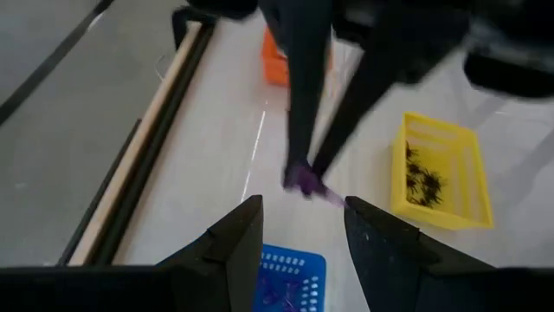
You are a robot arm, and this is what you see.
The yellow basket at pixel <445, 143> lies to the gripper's right.
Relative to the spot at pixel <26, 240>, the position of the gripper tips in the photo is higher.
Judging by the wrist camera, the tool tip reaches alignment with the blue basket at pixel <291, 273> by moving down.
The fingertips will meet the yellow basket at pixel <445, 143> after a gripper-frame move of 9.5 inches right, 2.7 inches down and 12.3 inches forward.
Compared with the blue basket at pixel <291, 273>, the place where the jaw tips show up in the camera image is higher.
